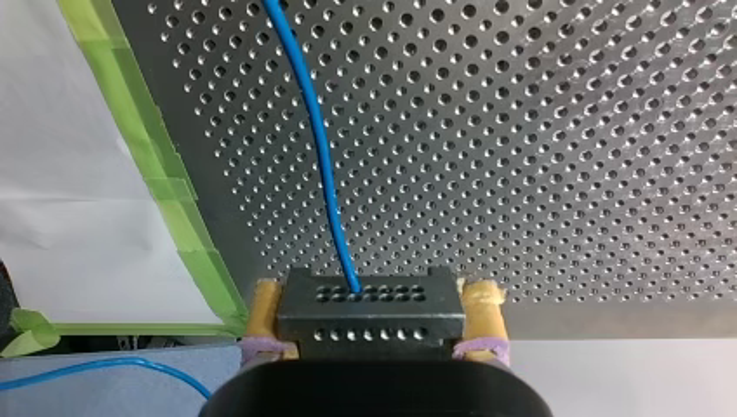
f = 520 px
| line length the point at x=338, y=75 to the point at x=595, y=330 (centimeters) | 37.2 |
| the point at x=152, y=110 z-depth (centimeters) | 41.6 |
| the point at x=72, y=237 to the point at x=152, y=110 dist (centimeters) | 22.1 |
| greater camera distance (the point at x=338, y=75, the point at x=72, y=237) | point at x=72, y=237 |
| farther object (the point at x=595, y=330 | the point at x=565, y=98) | point at x=595, y=330 |
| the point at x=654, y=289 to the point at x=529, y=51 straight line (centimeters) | 27.3 |
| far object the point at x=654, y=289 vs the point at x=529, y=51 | point at x=654, y=289 |
